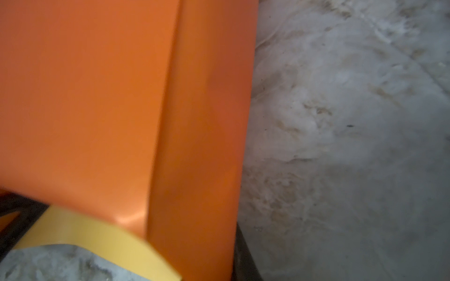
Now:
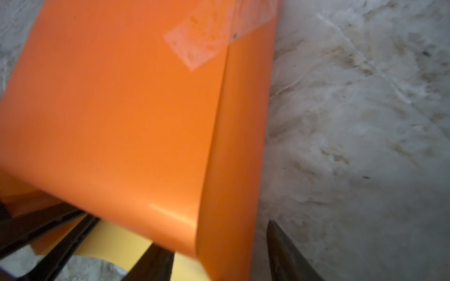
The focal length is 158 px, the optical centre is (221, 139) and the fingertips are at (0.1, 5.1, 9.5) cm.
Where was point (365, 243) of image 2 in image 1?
[352, 192]
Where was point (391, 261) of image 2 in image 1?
[378, 205]
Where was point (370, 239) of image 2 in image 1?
[357, 187]
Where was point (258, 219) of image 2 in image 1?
[243, 186]
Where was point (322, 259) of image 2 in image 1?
[312, 215]
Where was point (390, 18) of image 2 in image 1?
out of view
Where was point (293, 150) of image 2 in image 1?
[275, 109]
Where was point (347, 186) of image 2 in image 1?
[332, 137]
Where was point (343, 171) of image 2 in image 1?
[326, 123]
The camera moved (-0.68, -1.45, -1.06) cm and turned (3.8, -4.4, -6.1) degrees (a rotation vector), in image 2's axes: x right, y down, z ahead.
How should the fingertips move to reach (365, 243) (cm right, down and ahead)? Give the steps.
In image 1: (352, 192)
Lens distortion: small, but non-square pixels can throw off triangulation
Depth: about 8.8 cm
Right of the camera: about 8.1 cm
Down from the camera: about 5.5 cm
Offset = (right, down, depth) - fingertips = (8.1, 5.5, 8.8) - (0.1, 5.1, 9.5) = (8.0, 0.4, -0.7) cm
Would closing now pinch that exact spot? no
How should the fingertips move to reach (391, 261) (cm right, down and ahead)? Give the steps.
In image 1: (378, 205)
Lens distortion: small, but non-square pixels can throw off triangulation
Depth: about 8.4 cm
Right of the camera: about 9.1 cm
Down from the camera: about 6.1 cm
Offset = (right, down, depth) - fingertips = (9.1, 6.1, 8.4) - (0.1, 5.1, 9.5) = (9.0, 1.0, -1.1) cm
Would closing now pinch that exact spot? no
